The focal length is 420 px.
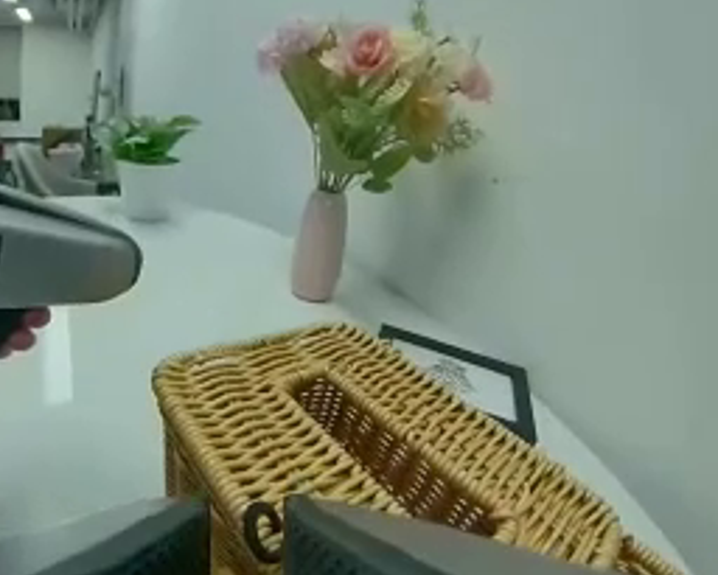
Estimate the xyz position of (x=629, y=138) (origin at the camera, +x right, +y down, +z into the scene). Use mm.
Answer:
(236, -123, 344)

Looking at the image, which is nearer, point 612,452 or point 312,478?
point 312,478

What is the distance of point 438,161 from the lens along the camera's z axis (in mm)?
513

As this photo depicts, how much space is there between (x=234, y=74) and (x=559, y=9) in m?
0.87

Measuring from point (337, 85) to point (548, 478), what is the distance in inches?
13.70

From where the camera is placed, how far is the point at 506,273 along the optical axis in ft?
1.50

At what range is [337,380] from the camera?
20.9cm

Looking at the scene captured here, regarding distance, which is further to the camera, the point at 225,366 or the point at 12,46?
the point at 12,46

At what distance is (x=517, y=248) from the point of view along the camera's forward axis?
17.45 inches

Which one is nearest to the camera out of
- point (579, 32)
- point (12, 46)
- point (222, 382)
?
point (222, 382)

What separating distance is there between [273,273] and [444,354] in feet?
0.81

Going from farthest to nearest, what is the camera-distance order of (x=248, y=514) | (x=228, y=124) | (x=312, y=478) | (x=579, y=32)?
(x=228, y=124) > (x=579, y=32) > (x=312, y=478) > (x=248, y=514)

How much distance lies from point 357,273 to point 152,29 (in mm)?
2069

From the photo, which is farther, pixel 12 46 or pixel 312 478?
pixel 12 46

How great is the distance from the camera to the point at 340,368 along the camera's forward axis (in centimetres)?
21.7

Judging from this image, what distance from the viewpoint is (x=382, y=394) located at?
0.683 ft

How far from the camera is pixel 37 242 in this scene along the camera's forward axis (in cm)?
11.1

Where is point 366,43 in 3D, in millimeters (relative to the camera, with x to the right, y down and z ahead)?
(13, -191, 313)

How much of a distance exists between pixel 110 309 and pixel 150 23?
7.415 ft

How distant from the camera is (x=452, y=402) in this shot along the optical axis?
218mm

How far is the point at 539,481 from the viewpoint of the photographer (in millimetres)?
180

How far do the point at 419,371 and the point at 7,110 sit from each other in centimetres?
530.5

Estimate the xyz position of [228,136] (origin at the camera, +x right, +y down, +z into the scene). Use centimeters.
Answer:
(-33.2, -40.7, 105.4)
